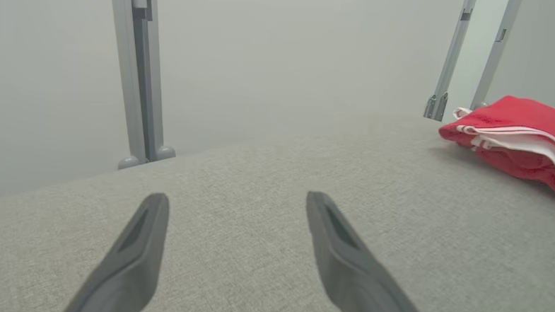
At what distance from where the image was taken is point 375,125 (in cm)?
49.9

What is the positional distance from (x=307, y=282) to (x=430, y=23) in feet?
3.287

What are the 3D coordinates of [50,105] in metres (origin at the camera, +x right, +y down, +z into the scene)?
(-0.333, -0.076, 0.480)

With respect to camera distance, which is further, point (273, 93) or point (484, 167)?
point (273, 93)

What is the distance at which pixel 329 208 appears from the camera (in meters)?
0.099

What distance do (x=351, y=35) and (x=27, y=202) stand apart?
0.763 metres

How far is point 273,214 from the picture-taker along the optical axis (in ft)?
0.853

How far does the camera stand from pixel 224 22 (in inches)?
24.93

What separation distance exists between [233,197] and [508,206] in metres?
0.241

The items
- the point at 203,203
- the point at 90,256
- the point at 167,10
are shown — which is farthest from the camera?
the point at 167,10

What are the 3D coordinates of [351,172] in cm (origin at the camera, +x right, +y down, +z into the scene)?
(7.0, 1.7, 34.2)

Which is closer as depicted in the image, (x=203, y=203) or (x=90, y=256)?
(x=90, y=256)

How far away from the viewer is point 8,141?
0.454 m

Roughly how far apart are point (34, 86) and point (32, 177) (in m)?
0.138

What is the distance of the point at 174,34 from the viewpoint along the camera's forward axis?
586 millimetres

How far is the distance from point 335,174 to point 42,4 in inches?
17.27

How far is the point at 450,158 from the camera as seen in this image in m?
0.404

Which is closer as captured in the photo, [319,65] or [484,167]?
[484,167]

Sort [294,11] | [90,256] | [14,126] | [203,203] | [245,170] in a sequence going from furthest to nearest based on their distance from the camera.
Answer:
[294,11], [14,126], [245,170], [203,203], [90,256]

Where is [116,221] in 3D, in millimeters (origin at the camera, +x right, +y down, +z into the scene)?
(-116, 48, 238)

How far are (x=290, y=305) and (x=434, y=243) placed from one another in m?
0.124

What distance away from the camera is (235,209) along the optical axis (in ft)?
0.860

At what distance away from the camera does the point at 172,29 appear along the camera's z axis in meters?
0.579
